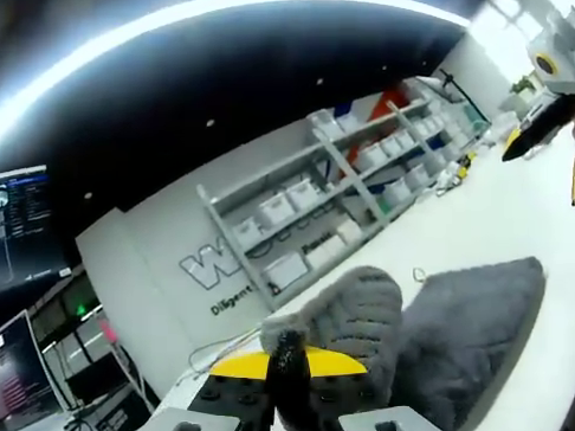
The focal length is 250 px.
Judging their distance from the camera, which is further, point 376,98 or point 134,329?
point 376,98

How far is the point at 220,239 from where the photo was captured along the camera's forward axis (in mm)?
2879

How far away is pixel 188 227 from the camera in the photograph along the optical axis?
2836 mm

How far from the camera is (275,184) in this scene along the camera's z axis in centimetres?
308.8

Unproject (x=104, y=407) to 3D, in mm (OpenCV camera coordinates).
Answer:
(-1505, 1507, 1177)

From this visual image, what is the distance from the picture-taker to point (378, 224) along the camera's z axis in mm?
2639

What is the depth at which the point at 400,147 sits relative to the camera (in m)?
3.082

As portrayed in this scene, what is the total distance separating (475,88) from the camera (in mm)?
3719

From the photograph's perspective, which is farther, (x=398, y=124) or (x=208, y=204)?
(x=398, y=124)

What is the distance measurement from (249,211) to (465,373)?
2.945 metres

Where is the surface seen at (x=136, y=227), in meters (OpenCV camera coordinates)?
(-1.811, 0.112, 2.657)

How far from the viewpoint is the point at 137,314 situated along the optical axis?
7.136 feet

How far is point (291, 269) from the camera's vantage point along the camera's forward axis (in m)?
2.581

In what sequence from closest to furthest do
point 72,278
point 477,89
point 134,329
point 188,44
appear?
1. point 188,44
2. point 134,329
3. point 72,278
4. point 477,89

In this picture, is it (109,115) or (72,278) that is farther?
(72,278)

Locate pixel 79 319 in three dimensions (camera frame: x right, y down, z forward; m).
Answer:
(-2.809, 1.303, 2.322)

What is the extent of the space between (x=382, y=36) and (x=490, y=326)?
411.4 cm

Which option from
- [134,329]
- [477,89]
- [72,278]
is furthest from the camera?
[477,89]

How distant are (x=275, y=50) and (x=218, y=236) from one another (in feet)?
7.259

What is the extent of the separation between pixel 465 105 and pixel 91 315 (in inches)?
185.73

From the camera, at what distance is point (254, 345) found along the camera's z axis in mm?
740

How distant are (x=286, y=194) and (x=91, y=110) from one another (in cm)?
206.0

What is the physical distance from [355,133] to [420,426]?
10.899 ft
